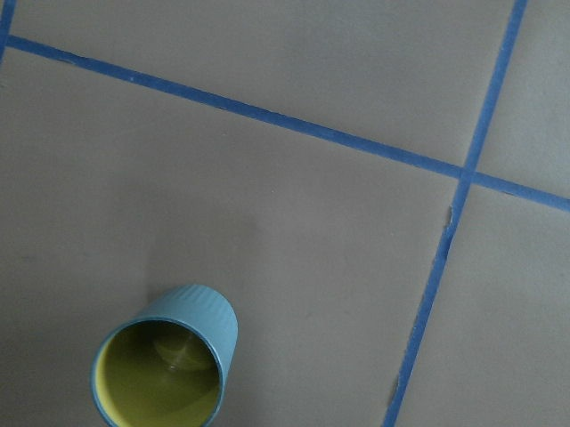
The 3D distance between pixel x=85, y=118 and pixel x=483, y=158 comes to 33cm.
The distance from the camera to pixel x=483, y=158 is 34cm.
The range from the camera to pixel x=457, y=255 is 35cm.
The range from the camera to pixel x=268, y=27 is 34cm.
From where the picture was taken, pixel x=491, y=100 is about 34cm away.
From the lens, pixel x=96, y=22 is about 34cm away.
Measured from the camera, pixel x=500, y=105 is 34cm away.
